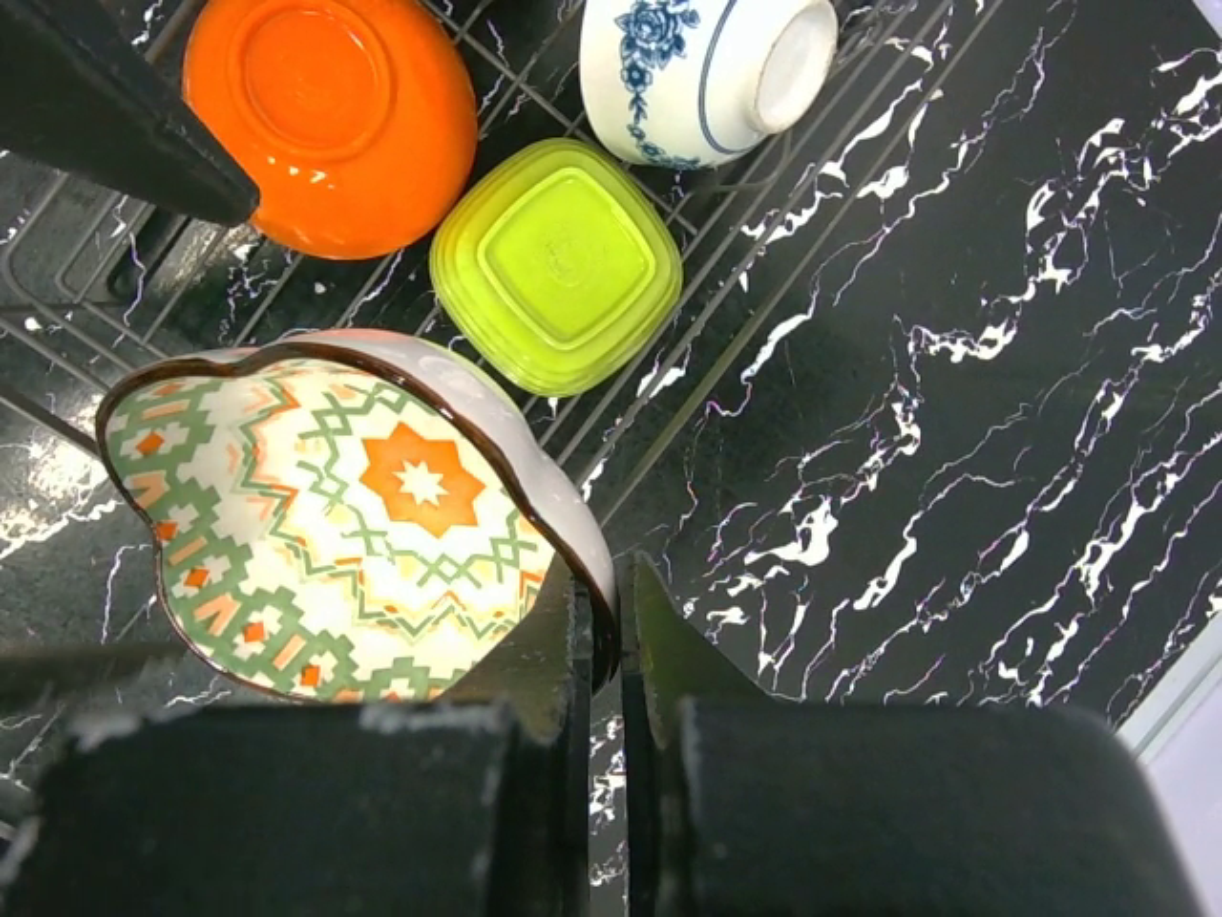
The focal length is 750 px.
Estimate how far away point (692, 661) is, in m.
0.088
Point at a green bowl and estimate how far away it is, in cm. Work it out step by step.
Location: (554, 264)
Edges: (470, 343), (642, 195)
Span in pixels = sqrt((642 - 470)**2 + (343 - 195)**2) = 227 px
Real span ~ 9.7 cm
Distance from the camera = focal length * real span / span in pixels = 750 * 9.7 / 227 = 32.0 cm
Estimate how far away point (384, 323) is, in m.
0.360
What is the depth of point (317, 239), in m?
0.304
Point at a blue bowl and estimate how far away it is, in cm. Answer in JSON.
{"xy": [697, 77], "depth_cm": 26.8}
